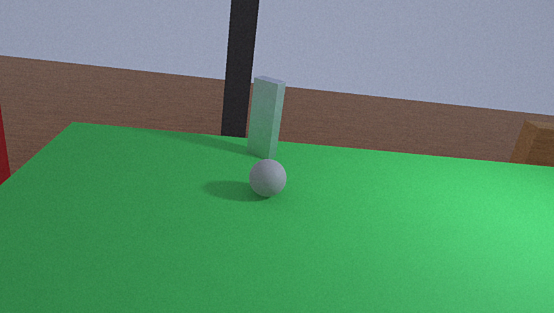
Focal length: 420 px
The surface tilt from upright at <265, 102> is 0 degrees.
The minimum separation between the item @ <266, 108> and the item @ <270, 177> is 11.5 centimetres.
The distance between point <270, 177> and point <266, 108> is 19.8 centimetres.
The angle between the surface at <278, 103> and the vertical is 1 degree.
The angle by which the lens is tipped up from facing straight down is 66 degrees.
